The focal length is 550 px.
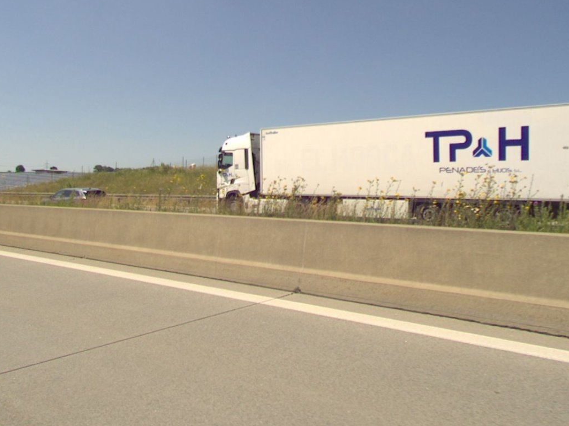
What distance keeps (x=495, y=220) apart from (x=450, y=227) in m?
0.80

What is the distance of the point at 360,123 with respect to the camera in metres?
21.4

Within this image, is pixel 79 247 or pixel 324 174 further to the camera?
pixel 324 174

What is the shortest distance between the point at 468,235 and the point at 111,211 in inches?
255

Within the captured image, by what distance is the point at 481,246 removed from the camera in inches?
226

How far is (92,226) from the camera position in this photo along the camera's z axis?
33.4ft

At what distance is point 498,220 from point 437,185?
0.82m

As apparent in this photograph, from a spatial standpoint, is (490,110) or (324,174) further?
(324,174)

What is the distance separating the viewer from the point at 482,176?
7.04 metres

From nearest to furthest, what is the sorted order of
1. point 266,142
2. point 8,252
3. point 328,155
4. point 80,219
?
point 80,219
point 8,252
point 328,155
point 266,142

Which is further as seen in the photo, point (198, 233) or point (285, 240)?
point (198, 233)

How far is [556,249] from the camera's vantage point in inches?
210

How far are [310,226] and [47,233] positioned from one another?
662 cm

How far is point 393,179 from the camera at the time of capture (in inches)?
278

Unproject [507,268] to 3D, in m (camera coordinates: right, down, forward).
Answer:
(2.20, 0.53, 5.62)

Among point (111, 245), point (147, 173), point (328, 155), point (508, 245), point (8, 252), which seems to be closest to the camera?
point (508, 245)

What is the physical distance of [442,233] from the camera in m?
6.01

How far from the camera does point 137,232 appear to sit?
369 inches

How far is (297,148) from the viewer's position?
25.4 metres

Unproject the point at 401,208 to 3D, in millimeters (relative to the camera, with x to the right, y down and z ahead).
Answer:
(1437, -62, 6891)

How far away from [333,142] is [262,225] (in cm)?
1504

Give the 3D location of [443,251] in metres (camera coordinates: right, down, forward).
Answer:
(1.71, 0.39, 6.05)

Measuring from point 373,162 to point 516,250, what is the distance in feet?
52.0
